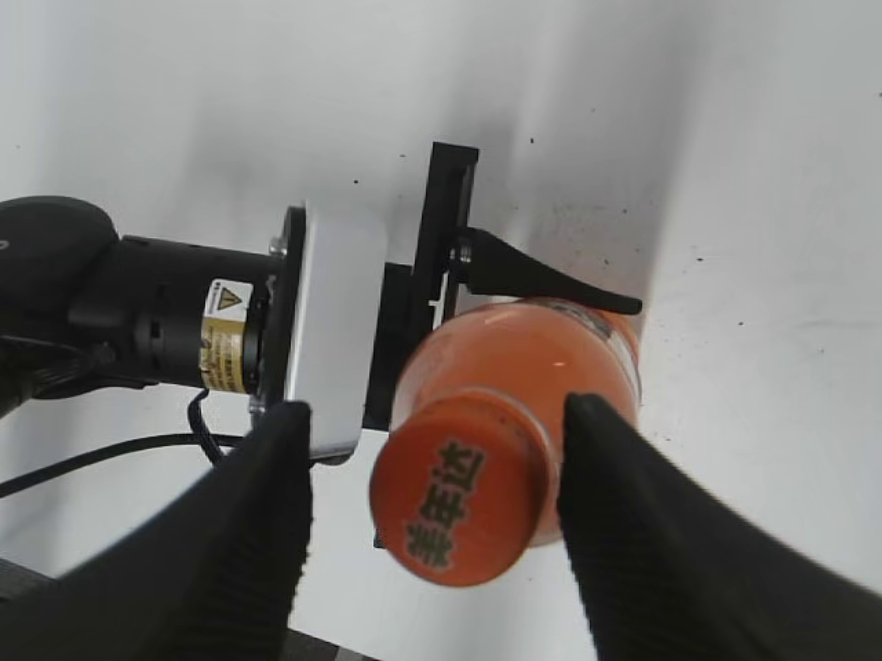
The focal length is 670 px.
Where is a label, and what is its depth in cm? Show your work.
Position in the image: (228, 296)
Opposite edges: (221, 390), (229, 281)
Apparent size = √((229 − 221)² + (390 − 281)²) = 109 px
Real size ≈ 4.1 cm
Distance from the camera = focal length × real size / apparent size = 670 × 4.1 / 109 = 25.2 cm
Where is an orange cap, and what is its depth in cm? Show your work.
Position in the image: (460, 474)
Opposite edges: (430, 580), (487, 395)
Apparent size = √((487 − 430)² + (580 − 395)²) = 194 px
Real size ≈ 3.2 cm
Distance from the camera = focal length × real size / apparent size = 670 × 3.2 / 194 = 11.1 cm
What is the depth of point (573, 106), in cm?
33.1
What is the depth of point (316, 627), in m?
0.405
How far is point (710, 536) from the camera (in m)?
0.076
